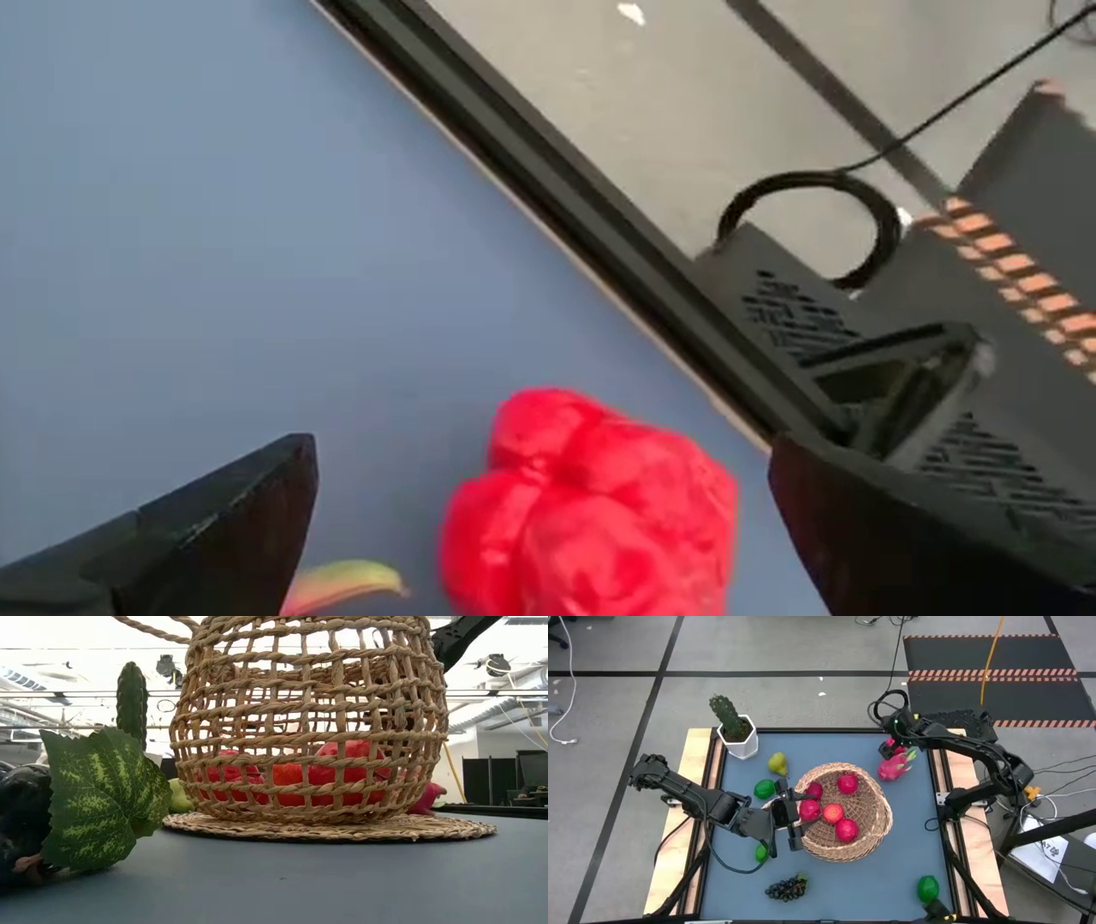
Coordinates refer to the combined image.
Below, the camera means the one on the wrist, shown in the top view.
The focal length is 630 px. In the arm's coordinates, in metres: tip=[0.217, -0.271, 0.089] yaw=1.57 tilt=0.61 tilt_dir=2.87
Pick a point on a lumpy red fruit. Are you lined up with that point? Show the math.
Lumpy red fruit: pixel (595, 529)
Going straight down, the gripper lands at: (495, 465)
Offset right in the image ~ 0.018 m
Offset up in the image ~ -0.014 m
Image right, in the arm's axes = (cos(yaw), sin(yaw)) = (cos(1.57), sin(1.57)) = (0.001, 1.000)
Image up, in the arm's axes = (-sin(yaw), cos(yaw)) = (-1.000, 0.001)
Move = offset right * image right + offset up * image up = 0.018 * (0.001, 1.000) + (-0.014) * (-1.000, 0.001) = (0.014, 0.018) m
New position = tip + move = (0.217, -0.271) + (0.014, 0.018) = (0.231, -0.253) m
Distance to move = sqrt(0.014**2 + 0.018**2) = 0.023 m
Lined up (within 0.02 m)? 0.023 >= 0.02, so no
